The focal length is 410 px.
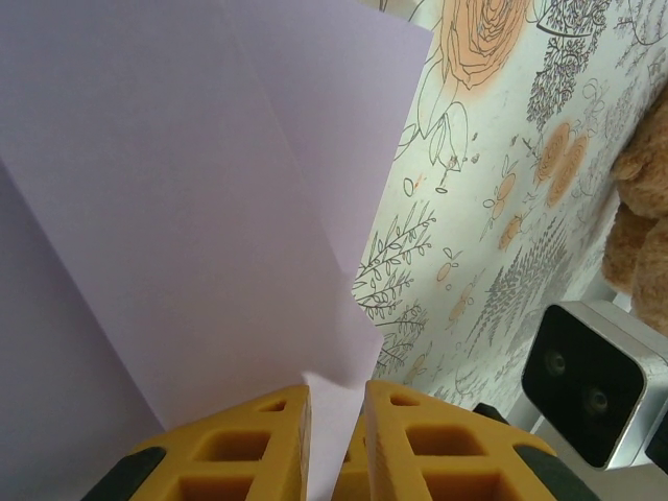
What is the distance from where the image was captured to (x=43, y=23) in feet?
0.137

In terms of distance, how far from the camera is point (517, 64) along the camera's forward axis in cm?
11.9

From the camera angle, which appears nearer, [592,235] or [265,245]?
[265,245]

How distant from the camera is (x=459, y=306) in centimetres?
18.9

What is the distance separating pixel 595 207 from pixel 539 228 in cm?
14.1

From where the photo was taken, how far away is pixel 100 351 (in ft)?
0.199

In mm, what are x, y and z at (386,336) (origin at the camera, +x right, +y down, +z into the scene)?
(20, 30, 144)

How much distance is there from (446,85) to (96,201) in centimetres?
8.1

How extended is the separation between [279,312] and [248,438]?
0.076 feet

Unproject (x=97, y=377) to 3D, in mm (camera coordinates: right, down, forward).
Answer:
(-35, 19, 62)

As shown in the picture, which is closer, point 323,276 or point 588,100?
point 323,276

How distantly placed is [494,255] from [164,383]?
0.162 metres

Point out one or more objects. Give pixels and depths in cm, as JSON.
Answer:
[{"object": "paper", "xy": [188, 208], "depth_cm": 6.0}]

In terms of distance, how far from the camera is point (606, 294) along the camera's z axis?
64.6 centimetres

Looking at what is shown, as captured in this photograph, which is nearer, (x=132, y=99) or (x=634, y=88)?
(x=132, y=99)

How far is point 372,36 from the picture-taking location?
7.3 cm

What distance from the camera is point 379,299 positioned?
12.6 cm

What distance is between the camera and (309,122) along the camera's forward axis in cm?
7.1
